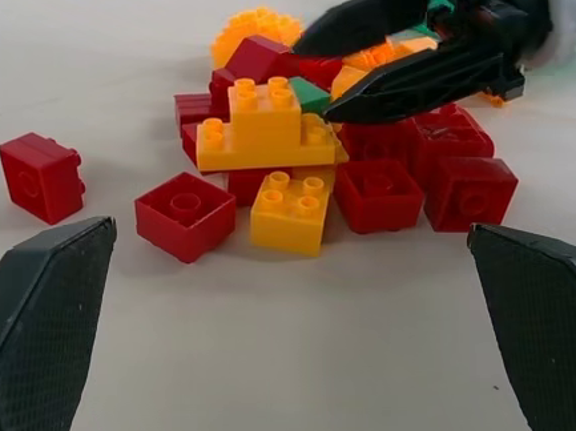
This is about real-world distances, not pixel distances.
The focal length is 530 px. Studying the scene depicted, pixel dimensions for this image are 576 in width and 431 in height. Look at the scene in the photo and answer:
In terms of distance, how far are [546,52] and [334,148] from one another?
0.102 metres

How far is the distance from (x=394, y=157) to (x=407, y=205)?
0.035 m

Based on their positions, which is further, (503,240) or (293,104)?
(293,104)

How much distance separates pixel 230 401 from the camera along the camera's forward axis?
17.3 cm

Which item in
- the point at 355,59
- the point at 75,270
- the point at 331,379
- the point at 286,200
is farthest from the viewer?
the point at 355,59

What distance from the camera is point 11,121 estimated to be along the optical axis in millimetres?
305

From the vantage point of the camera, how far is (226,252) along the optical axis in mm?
231

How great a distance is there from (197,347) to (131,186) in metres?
0.106

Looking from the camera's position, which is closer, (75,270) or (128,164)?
(75,270)

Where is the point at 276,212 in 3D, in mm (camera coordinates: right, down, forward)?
(-5, -1, 227)

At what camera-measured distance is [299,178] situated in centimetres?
24.8

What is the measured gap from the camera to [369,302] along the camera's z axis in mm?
217

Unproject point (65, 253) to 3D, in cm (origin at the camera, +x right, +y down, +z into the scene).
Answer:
(-3.3, 0.6, 7.6)

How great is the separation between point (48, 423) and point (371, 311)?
0.159 m

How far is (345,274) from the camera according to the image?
229 millimetres

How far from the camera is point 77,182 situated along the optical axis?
0.235 metres

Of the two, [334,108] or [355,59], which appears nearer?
[334,108]

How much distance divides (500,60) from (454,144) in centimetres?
4.4

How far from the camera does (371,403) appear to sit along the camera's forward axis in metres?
0.178

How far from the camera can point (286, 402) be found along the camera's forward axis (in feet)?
0.574

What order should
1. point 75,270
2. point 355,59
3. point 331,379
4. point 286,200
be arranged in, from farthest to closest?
point 355,59
point 286,200
point 331,379
point 75,270

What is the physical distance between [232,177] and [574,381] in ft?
0.626

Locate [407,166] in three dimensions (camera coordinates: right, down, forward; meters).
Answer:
(0.060, -0.025, 0.268)
